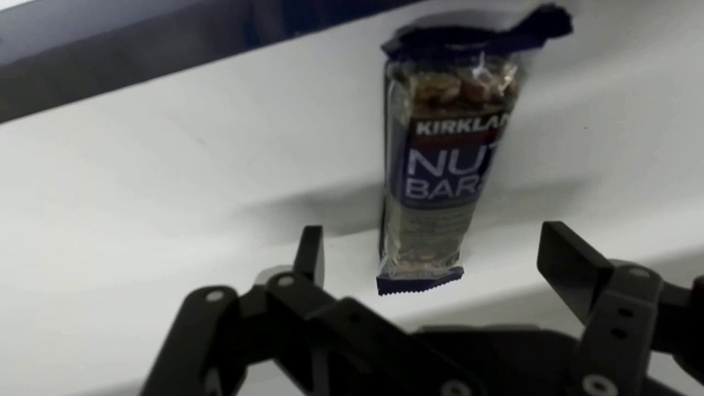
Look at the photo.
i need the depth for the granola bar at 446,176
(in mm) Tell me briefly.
129 millimetres or so.
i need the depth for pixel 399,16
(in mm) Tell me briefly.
100 millimetres or so.
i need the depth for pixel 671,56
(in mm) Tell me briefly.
125 millimetres or so.
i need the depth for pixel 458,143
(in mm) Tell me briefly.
117 millimetres or so.
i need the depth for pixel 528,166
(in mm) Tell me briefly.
160 millimetres or so.
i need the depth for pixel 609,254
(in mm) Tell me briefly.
243 millimetres or so.
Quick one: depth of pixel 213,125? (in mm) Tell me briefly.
119 millimetres or so.
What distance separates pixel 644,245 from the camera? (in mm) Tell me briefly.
Looks like 239 millimetres.
